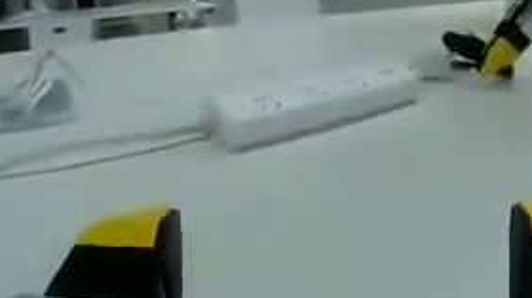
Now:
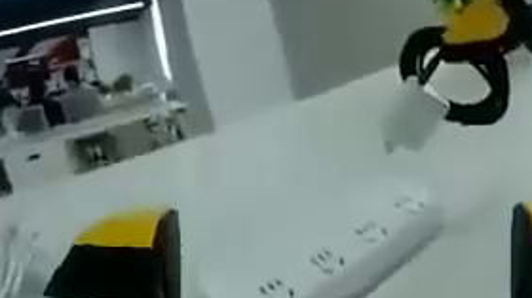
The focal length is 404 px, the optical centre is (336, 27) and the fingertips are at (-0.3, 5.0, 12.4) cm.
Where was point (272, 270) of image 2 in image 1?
[266, 91]
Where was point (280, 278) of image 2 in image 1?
[271, 94]
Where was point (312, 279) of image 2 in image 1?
[298, 101]
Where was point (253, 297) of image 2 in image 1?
[246, 103]
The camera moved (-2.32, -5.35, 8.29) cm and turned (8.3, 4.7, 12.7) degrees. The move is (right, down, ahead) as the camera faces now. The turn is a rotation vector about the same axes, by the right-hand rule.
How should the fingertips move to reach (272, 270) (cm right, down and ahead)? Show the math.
Same point in image 1: (266, 91)
Lens distortion: too large to triangulate
Depth by eye ≈ 24.8 cm
Right of the camera ≈ -4.5 cm
Down from the camera ≈ 17.4 cm
Offset = (right, down, depth) - fingertips = (-4.5, 17.4, 24.8) - (-0.3, 5.0, 12.4) = (-4.2, 12.4, 12.4) cm
Between the fingers? no
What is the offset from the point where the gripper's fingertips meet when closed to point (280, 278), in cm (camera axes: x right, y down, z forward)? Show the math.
Same point in image 1: (271, 94)
Lens distortion: too large to triangulate
Depth by eye ≈ 23.8 cm
Right of the camera ≈ -3.9 cm
Down from the camera ≈ 17.3 cm
Offset = (right, down, depth) - fingertips = (-3.9, 17.3, 23.8) - (-0.3, 5.0, 12.4) = (-3.6, 12.3, 11.4) cm
Between the fingers? no
